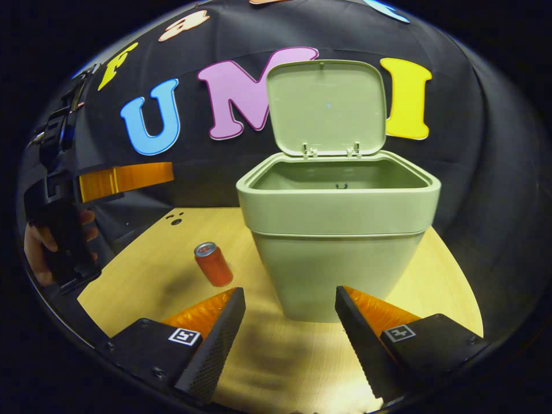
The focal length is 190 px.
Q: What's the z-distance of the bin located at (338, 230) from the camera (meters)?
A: Around 0.141 metres
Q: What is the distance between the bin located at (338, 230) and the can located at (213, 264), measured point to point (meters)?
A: Around 0.293 metres
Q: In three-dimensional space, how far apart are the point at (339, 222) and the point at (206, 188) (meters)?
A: Around 0.651 metres
